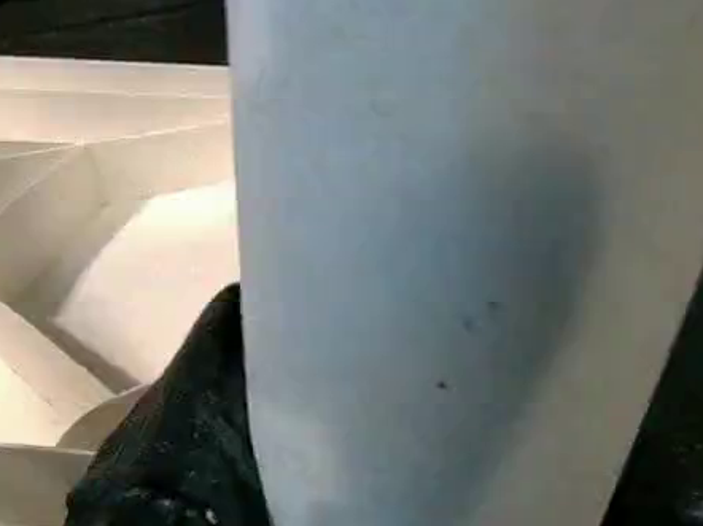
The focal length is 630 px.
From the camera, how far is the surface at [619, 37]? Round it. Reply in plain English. 0.04 meters, roughly.
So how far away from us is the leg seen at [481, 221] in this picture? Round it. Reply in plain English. 0.05 meters or so.
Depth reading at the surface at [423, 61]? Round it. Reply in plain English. Around 0.04 meters.
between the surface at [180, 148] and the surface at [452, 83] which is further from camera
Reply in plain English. Looks like the surface at [180, 148].
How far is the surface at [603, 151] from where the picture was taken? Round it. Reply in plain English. Roughly 0.04 meters.
